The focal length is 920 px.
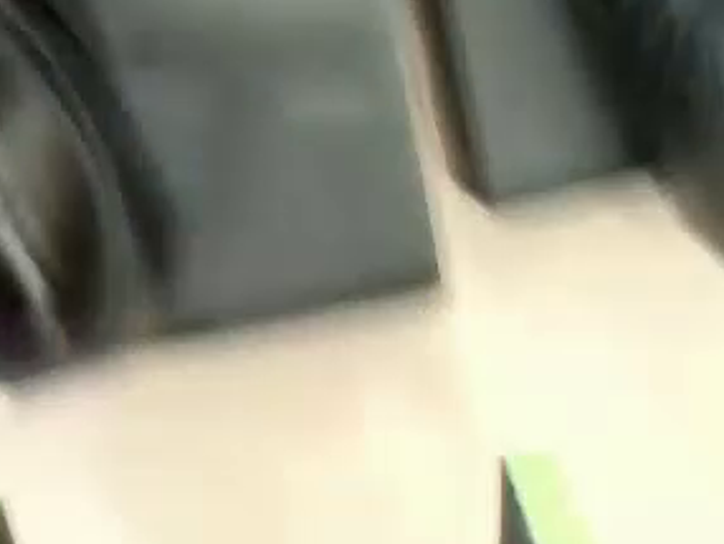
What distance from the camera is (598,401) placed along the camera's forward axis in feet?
1.289

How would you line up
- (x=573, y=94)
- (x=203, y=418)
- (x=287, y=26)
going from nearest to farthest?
(x=287, y=26), (x=573, y=94), (x=203, y=418)

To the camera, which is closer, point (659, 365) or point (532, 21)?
point (532, 21)

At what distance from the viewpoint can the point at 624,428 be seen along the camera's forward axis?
0.395 m

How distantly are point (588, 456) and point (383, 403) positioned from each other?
0.313ft

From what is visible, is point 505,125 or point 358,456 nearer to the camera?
point 505,125

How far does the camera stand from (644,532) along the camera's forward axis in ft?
1.317

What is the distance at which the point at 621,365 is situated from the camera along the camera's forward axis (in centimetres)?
39.1

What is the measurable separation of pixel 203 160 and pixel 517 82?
109mm

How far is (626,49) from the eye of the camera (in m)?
0.272

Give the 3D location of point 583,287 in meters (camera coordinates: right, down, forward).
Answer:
(0.095, 0.007, 0.387)

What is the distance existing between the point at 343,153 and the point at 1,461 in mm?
214

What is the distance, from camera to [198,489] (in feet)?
1.273

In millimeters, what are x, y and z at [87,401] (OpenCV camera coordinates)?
(-117, 56, 381)

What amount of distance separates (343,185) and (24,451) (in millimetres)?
195

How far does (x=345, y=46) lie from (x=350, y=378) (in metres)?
0.152

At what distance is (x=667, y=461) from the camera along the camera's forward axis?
39.8cm

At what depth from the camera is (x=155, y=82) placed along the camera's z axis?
0.941 feet

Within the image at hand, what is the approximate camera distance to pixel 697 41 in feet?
0.760

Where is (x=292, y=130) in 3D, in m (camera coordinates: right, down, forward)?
(-0.022, -0.046, 0.296)

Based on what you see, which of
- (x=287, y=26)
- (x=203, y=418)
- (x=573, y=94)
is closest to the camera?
(x=287, y=26)

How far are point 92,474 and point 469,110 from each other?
22.4 cm

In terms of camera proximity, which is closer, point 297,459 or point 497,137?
point 497,137
